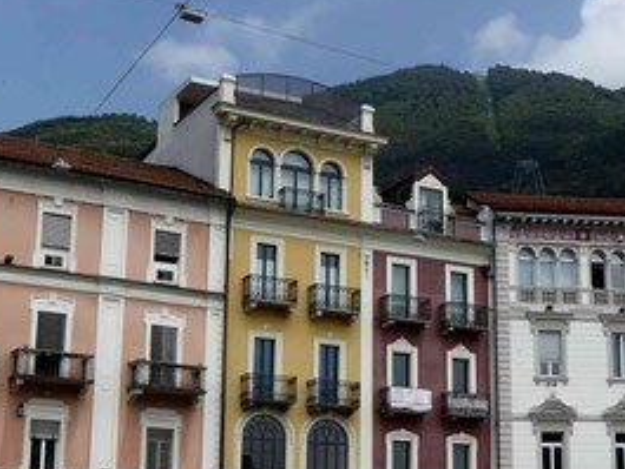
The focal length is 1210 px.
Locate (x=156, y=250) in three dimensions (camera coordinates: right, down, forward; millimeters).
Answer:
(-4460, 503, 35673)

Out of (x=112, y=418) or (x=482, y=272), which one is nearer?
(x=112, y=418)

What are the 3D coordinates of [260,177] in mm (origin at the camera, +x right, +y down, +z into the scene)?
(-1566, -1724, 37958)

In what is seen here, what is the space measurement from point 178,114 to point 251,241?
7930mm

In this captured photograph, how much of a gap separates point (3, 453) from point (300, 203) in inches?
471

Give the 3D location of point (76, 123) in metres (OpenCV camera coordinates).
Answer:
(-12.94, -6.05, 69.30)

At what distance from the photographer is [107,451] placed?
1300 inches

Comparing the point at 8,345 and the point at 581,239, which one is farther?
the point at 581,239

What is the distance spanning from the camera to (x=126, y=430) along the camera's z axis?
33508 mm

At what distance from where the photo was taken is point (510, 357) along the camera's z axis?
3925 centimetres

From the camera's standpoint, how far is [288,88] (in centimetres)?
3990

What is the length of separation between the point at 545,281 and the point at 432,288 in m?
4.04

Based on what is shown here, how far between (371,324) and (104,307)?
28.0ft

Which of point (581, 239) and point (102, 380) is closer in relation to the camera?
point (102, 380)

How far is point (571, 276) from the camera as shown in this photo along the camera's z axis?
40.4 m

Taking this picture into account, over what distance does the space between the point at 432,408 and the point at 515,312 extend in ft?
14.9

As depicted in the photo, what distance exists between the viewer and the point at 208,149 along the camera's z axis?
38.4 metres

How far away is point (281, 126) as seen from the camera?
37984 millimetres

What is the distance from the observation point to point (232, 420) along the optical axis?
115 ft

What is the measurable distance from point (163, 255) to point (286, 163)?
205 inches

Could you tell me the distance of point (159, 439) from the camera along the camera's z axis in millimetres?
34033
